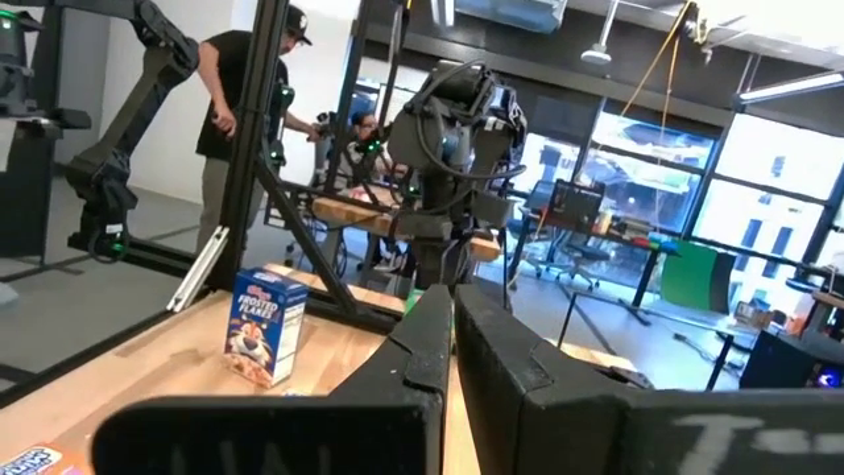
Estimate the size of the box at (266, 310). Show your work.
True span ≈ 13.0 cm
Edge pixels: (255, 381), (273, 272)
Apparent span = √((273 - 255)² + (381 - 272)²) = 110 px
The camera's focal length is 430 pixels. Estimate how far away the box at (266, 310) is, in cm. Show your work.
Distance = focal length · true span / apparent span = 430 · 13.0 / 110 = 50.8 cm
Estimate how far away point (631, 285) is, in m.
4.23
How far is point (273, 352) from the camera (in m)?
0.48
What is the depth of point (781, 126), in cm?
401.5
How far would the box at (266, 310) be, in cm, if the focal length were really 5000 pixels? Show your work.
Distance = focal length · true span / apparent span = 5000 · 13.0 / 110 = 590.9 cm
